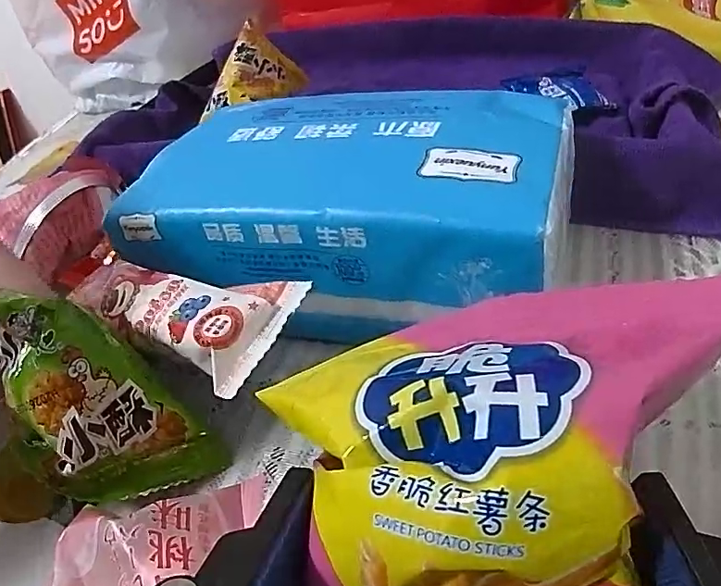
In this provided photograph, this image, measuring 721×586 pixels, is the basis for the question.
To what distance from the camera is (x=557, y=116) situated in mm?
173

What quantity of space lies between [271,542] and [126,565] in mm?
51

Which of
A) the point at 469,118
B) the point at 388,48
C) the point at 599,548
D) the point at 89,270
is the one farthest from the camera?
the point at 388,48

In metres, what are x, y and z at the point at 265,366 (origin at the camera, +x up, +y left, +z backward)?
(-0.024, 0.033, -0.193)

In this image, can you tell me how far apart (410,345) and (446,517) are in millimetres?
37

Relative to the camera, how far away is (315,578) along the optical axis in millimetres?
90

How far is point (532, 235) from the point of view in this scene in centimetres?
13.4

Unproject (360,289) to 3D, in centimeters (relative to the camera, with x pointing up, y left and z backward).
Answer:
(0.1, 0.0, -16.8)

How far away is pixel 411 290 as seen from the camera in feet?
0.526

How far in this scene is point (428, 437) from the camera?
0.281 feet

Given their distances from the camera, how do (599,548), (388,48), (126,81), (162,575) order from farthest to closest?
(126,81) → (388,48) → (162,575) → (599,548)

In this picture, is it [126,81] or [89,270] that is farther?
[126,81]

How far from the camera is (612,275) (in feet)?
0.630

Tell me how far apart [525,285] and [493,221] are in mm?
20

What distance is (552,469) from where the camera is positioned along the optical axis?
77 mm

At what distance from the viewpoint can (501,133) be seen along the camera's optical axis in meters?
0.164

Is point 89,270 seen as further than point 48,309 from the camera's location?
Yes

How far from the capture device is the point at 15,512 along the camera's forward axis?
159mm

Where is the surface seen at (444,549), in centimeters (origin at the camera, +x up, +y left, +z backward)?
(-3.7, -1.1, -7.6)

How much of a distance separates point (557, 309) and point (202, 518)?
3.69 inches

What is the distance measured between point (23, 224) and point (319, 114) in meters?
0.157

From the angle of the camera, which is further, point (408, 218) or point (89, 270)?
point (89, 270)

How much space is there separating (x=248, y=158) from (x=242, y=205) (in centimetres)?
2.5
